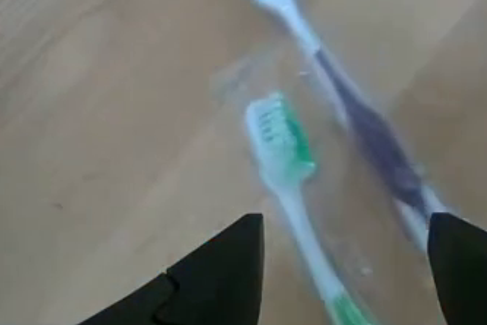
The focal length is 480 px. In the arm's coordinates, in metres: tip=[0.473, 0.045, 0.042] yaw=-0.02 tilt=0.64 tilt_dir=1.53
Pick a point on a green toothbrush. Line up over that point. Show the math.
Green toothbrush: at (297, 218)
Spot straight below the gripper: (331, 245)
Offset right in the picture ≈ -0.011 m
Offset up in the picture ≈ 0.008 m
Picture right, in the arm's axes = (cos(yaw), sin(yaw)) = (cos(-0.02), sin(-0.02)) = (1.000, -0.020)
Picture up, in the arm's axes = (-sin(yaw), cos(yaw)) = (0.020, 1.000)
Move = offset right × picture right + offset up × picture up = -0.011 × (1.000, -0.020) + 0.008 × (0.020, 1.000) = (-0.011, 0.008) m
Goal = tip + move = (0.473, 0.045) + (-0.011, 0.008) = (0.462, 0.053) m
Distance to move = √((-0.011)² + 0.008²) = 0.014 m
Lined up already (within 0.02 m)? 0.014 < 0.02, so yes
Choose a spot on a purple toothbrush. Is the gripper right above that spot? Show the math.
Purple toothbrush: at (334, 98)
Spot straight below the gripper: (331, 245)
Offset right in the picture ≈ 0.001 m
Offset up in the picture ≈ 0.044 m
Picture right, in the arm's axes = (cos(yaw), sin(yaw)) = (cos(-0.02), sin(-0.02)) = (1.000, -0.020)
Picture up, in the arm's axes = (-sin(yaw), cos(yaw)) = (0.020, 1.000)
Move = offset right × picture right + offset up × picture up = 0.001 × (1.000, -0.020) + 0.044 × (0.020, 1.000) = (0.002, 0.044) m
Goal = tip + move = (0.473, 0.045) + (0.002, 0.044) = (0.475, 0.089) m
Distance to move = √(0.002² + 0.044²) = 0.044 m
Lined up (within 0.02 m)? 0.044 ≥ 0.02, so no
